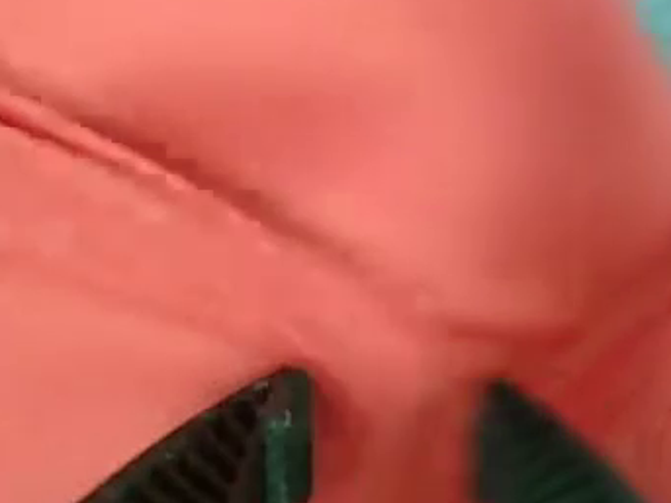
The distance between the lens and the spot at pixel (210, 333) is 140 millimetres.
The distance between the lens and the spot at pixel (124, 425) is 139 millimetres.
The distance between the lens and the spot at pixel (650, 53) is 148 millimetres.
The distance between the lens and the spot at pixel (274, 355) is 142 millimetres.
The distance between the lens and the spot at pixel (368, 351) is 143 millimetres.
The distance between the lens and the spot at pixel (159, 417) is 140 millimetres.
